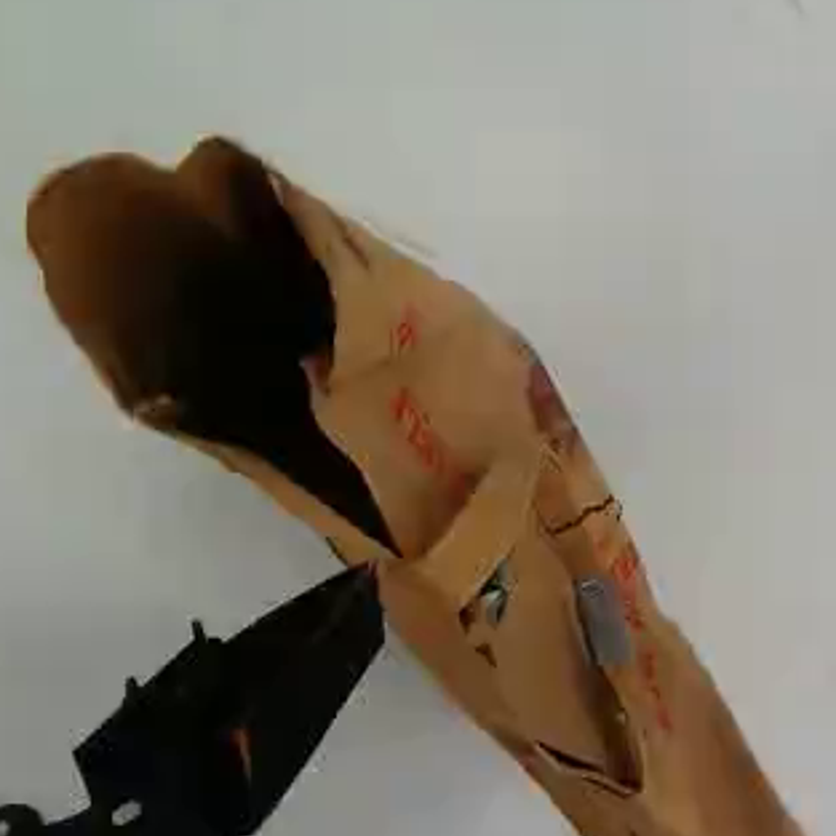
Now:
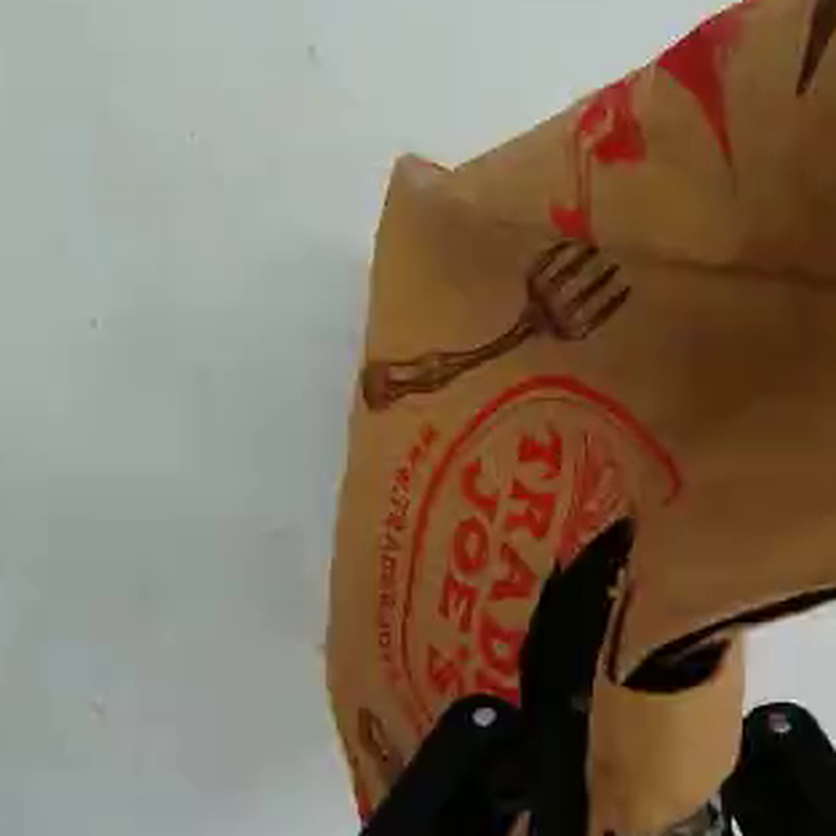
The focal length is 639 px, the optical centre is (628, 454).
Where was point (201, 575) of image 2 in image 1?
hidden
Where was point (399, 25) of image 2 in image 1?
[336, 114]
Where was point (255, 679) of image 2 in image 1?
[372, 753]
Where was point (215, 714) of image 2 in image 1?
[345, 793]
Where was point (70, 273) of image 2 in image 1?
[114, 427]
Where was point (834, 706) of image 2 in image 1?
out of view
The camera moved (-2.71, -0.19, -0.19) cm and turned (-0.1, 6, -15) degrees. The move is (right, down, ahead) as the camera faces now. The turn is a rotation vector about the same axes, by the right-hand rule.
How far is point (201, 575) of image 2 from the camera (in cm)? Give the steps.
Match in image 1: hidden, so can't triangulate
Depth by eye ≈ 45.5 cm
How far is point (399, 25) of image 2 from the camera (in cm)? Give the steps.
Match in image 1: (336, 114)
Lens distortion: small
Without the rotation = (336, 114) rotated by (0.1, -6, 15) degrees = (357, 20)
Shift in x = 357 − 399 = -42 px
Pixels from centre = 357 − 628 = -271 px
Depth = (focal length × move right − pixels from centre × move ahead) / shift = (639 × (-2.71) − (-271) × (-0.19)) / (-42) = (-1731.69 − 51.49) / (-42) = -1783.18 / (-42) = 42.5 cm
